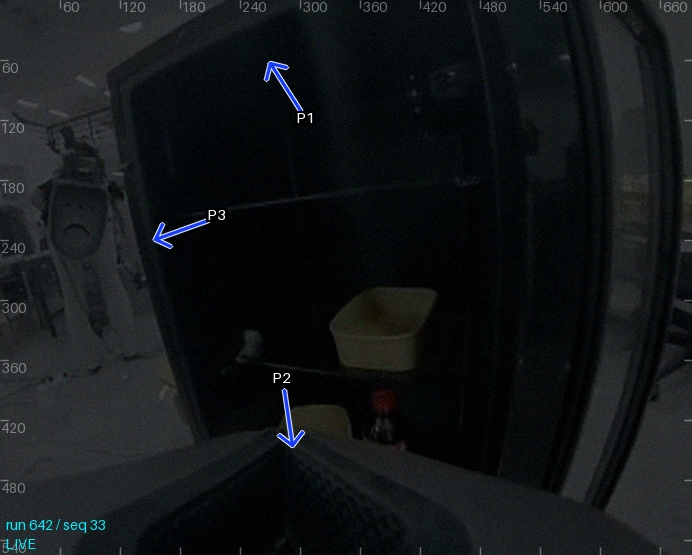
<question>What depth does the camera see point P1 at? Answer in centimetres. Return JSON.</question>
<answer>{"result_cm": 25.4}</answer>
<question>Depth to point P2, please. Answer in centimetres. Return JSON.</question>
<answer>{"result_cm": 9.3}</answer>
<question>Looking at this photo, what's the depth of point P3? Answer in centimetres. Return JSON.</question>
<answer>{"result_cm": 29.0}</answer>
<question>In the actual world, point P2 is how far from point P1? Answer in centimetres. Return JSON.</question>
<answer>{"result_cm": 28.9}</answer>
